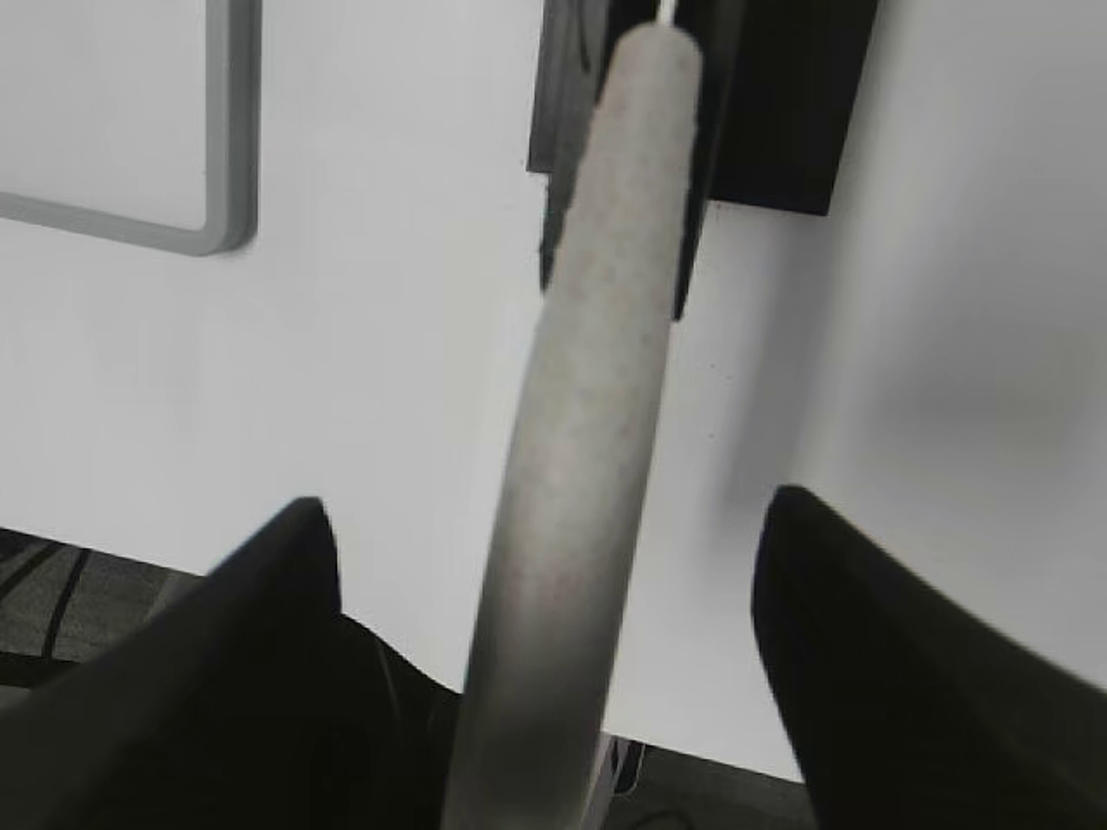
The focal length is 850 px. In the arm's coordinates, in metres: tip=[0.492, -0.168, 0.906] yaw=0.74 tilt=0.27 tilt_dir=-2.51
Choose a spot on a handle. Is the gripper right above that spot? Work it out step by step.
Handle: pixel (597, 396)
Going straight down, the gripper lands at: (548, 560)
Offset right in the image ~ 0.009 m
Offset up in the image ~ 0.032 m
Image right, in the arm's axes = (cos(yaw), sin(yaw)) = (cos(0.74), sin(0.74)) = (0.738, 0.674)
Image up, in the arm's axes = (-sin(yaw), cos(yaw)) = (-0.674, 0.738)
Move = offset right * image right + offset up * image up = 0.009 * (0.738, 0.674) + 0.032 * (-0.674, 0.738) = (-0.015, 0.030) m
Target = tip + move = (0.492, -0.168) + (-0.015, 0.030) = (0.477, -0.138) m
Distance to move = sqrt((-0.015)**2 + 0.030**2) = 0.034 m
Lined up (within 0.02 m)? 0.034 >= 0.02, so no
